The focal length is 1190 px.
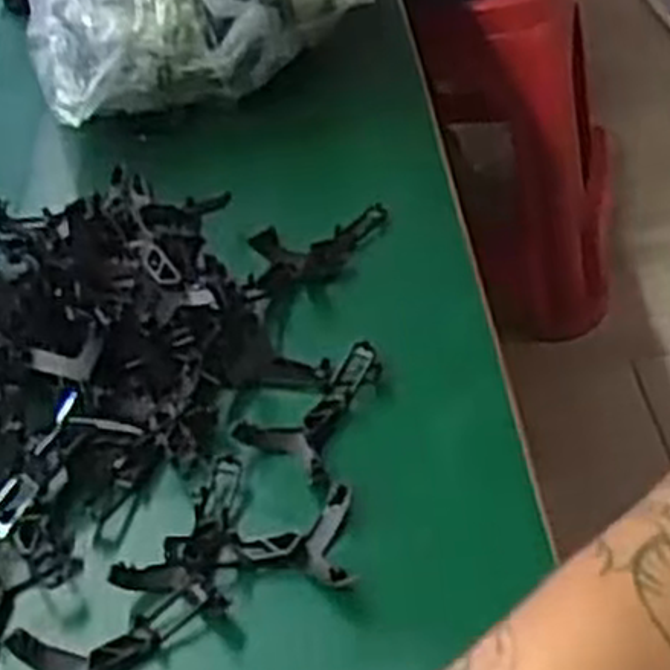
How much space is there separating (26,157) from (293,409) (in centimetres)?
30.8

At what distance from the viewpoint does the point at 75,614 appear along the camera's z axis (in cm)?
48.7

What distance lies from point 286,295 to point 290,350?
0.133 ft

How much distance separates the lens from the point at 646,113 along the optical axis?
177.3cm

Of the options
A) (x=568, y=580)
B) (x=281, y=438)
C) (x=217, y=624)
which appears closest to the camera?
(x=568, y=580)

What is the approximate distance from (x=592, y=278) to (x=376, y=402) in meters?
1.04

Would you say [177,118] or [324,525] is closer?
[324,525]

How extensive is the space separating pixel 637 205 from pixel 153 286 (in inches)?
48.63

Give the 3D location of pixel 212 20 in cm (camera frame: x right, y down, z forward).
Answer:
(-6.8, -17.6, 65.8)

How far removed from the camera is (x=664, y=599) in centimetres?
31.2

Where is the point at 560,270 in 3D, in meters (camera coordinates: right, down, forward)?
(0.285, -0.081, 1.498)

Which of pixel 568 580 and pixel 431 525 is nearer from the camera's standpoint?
pixel 568 580

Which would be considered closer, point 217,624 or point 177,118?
point 217,624

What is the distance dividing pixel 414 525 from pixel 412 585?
0.03 m

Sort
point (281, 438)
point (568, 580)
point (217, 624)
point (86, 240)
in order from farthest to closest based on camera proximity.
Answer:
point (86, 240) > point (281, 438) > point (217, 624) > point (568, 580)

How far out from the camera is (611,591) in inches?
12.20

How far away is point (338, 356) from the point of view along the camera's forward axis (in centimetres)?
55.9

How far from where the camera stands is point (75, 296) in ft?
1.80

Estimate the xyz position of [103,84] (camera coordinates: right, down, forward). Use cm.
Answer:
(-13.1, -14.2, 66.6)

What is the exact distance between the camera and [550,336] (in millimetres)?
1532

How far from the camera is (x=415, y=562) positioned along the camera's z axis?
0.48 metres

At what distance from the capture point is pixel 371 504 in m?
0.50

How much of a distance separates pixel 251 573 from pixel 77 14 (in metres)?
0.34
